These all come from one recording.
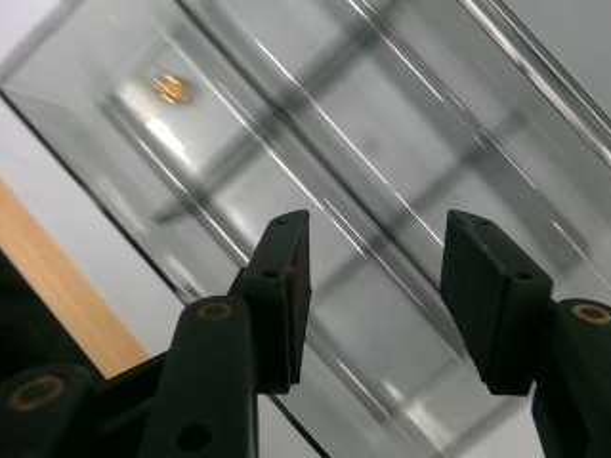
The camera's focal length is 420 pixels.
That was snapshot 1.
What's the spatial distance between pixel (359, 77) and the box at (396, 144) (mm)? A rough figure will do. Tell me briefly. Straight line: 30 mm.
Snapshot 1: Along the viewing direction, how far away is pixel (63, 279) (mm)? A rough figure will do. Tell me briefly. About 205 mm from the camera.
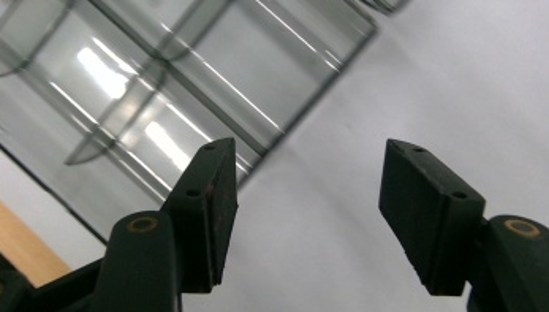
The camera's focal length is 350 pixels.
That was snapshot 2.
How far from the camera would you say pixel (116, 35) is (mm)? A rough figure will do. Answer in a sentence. It's roughly 164 mm from the lens.
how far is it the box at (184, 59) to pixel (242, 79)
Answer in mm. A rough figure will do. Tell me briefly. About 29 mm.
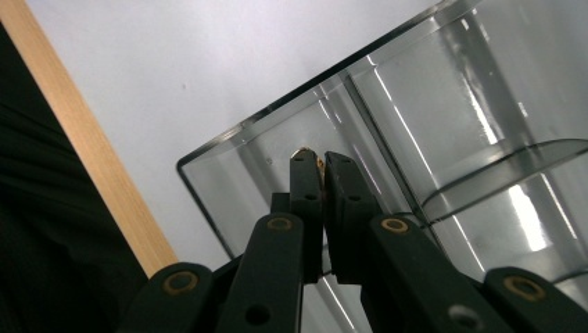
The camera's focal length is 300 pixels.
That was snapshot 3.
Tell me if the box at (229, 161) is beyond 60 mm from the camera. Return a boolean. true
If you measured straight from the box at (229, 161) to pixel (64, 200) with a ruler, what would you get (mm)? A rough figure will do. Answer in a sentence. I'd say 148 mm.
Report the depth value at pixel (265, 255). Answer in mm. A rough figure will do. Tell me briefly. Depth: 60 mm.
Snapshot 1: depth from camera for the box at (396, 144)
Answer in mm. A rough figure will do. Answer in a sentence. The box at (396, 144) sits about 160 mm away.
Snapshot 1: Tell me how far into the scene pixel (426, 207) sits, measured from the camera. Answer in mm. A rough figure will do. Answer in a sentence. That's 160 mm.
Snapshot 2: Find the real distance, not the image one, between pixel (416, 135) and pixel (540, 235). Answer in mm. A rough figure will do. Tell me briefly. Best guess: 96 mm.
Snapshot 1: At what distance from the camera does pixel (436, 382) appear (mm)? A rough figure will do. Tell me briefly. Roughly 165 mm from the viewpoint.
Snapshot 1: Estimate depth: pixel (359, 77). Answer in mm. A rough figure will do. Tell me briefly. Roughly 160 mm.
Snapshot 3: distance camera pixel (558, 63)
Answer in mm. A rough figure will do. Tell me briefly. Around 113 mm.
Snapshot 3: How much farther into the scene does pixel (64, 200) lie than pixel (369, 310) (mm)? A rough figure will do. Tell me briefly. 133 mm farther.
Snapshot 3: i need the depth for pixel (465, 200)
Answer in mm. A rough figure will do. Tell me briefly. 125 mm, roughly.
